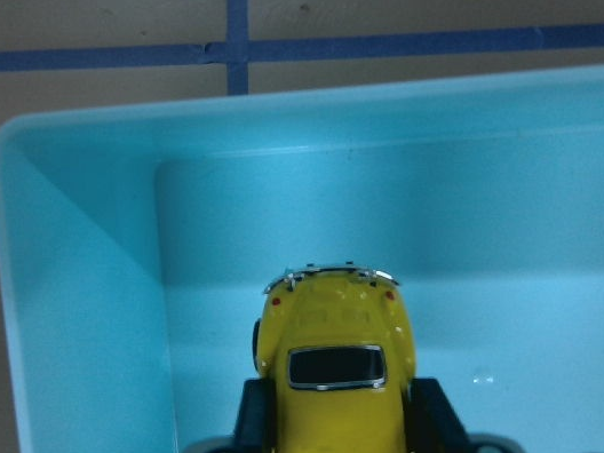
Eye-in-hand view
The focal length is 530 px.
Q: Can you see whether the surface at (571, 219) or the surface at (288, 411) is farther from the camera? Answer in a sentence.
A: That's the surface at (571, 219).
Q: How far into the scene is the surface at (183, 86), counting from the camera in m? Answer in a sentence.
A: I'd say 0.252m.
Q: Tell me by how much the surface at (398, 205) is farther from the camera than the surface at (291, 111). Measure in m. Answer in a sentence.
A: I'd say 0.070m.
